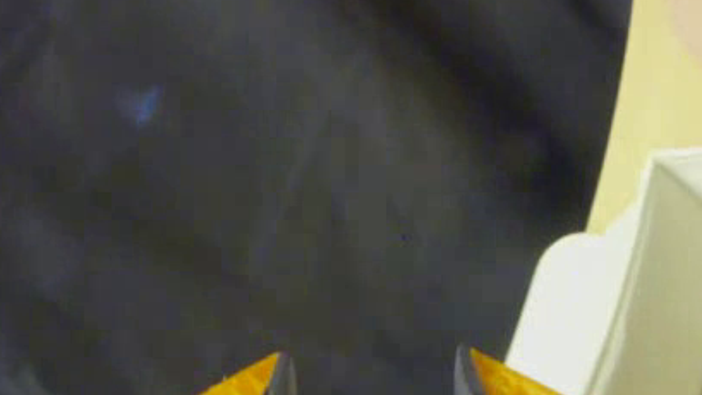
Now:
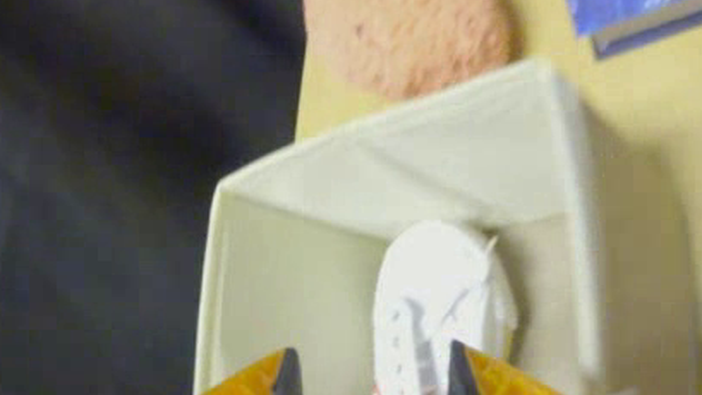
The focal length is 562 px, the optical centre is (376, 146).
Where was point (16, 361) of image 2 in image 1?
[282, 291]
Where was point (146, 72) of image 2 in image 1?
[471, 19]
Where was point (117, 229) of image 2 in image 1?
[419, 172]
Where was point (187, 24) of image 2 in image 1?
out of view
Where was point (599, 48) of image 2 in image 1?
out of view
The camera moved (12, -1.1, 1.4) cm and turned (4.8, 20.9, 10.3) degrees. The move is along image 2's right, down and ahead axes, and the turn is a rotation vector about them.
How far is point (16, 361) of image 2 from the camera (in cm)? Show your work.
In image 1: (282, 291)
Lens distortion: too large to triangulate
Depth by eye ~ 43.7 cm
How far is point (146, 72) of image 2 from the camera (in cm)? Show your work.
In image 1: (471, 19)
Lens distortion: too large to triangulate
Depth by eye ~ 61.3 cm
